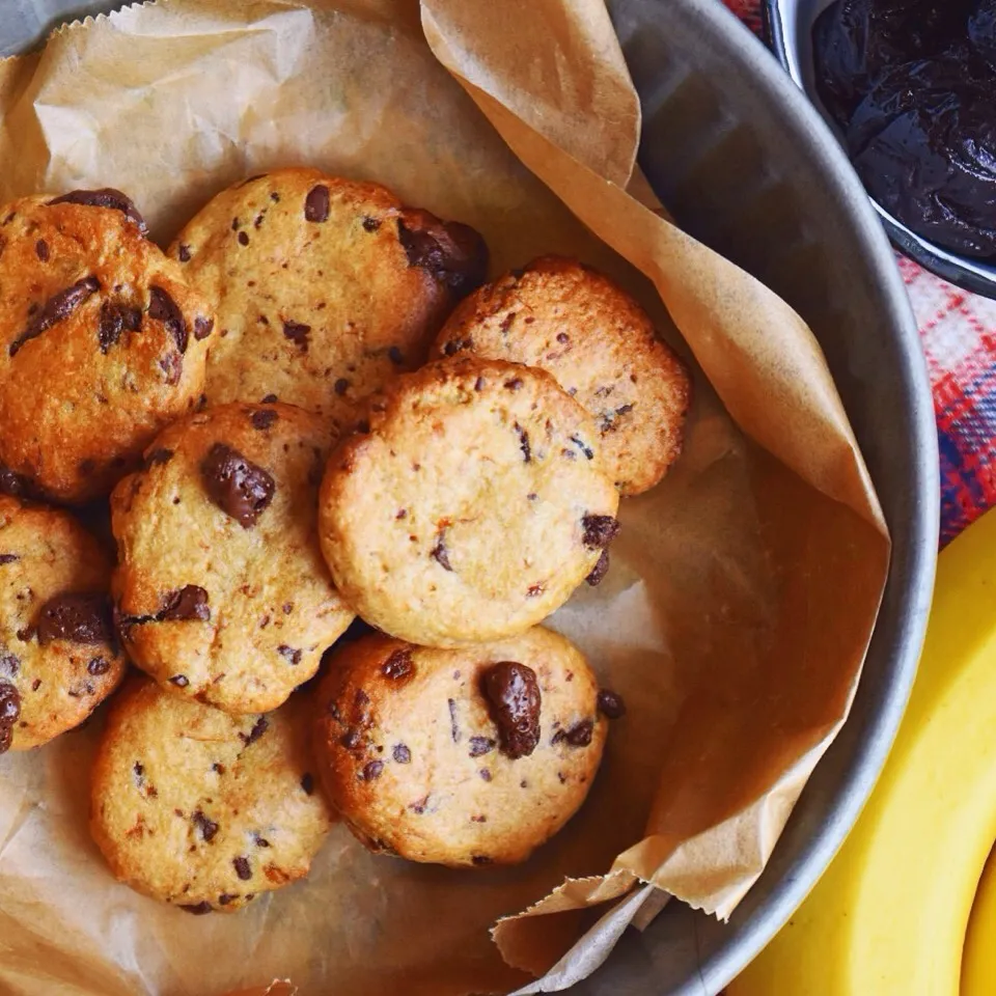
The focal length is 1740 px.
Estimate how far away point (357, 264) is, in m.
0.348
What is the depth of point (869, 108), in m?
0.335
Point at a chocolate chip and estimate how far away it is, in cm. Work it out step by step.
Location: (514, 707)
Edges: (505, 661), (523, 756)
Size in pixels = √((523 - 505)² + (756 - 661)²) = 97 px
Real size ≈ 1.9 cm
Distance from the camera = focal length × real size / size in pixels = 1740 × 1.9 / 97 = 34.1 cm
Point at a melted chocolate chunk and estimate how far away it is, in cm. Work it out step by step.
Location: (106, 201)
Edges: (50, 200), (144, 219)
Size in pixels = √((144 - 50)² + (219 - 200)²) = 96 px
Real size ≈ 1.9 cm
Distance from the camera = focal length × real size / size in pixels = 1740 × 1.9 / 96 = 34.4 cm
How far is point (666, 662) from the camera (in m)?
0.351
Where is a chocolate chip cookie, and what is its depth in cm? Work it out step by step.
Location: (323, 287)
Edges: (198, 287), (485, 269)
Size in pixels = √((485 - 198)² + (287 - 269)²) = 288 px
Real size ≈ 5.8 cm
Distance from the camera = focal length × real size / size in pixels = 1740 × 5.8 / 288 = 35.0 cm
